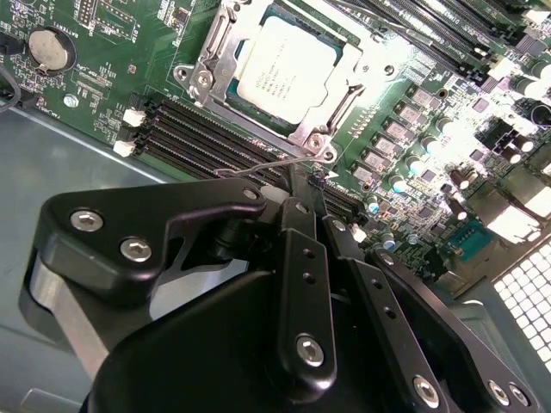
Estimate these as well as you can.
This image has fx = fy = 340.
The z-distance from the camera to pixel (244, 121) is 194 mm.
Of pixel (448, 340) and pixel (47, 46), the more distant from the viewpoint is pixel (47, 46).
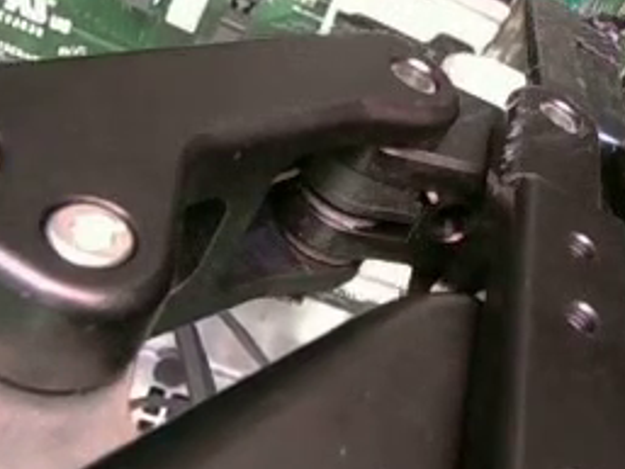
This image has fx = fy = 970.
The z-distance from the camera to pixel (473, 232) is 109 mm.
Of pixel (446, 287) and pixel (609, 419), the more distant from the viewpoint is pixel (446, 287).
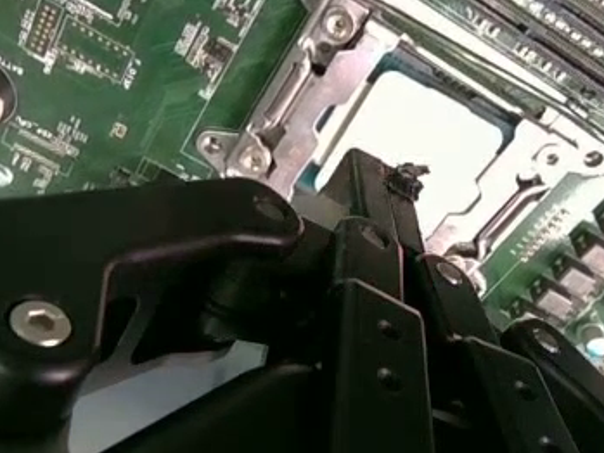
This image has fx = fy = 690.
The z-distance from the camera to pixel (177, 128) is 201 mm.
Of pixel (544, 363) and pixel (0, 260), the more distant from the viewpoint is pixel (544, 363).
